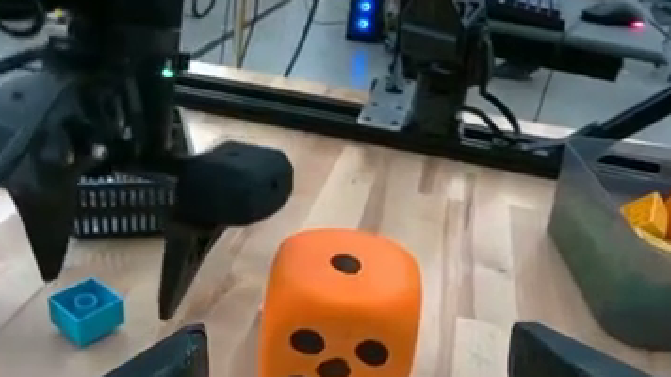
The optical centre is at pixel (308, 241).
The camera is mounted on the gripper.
<question>Vector, fingertips to the orange die, camera axes x right, y down, z forward, mm.</question>
<answer>7, 5, 196</answer>
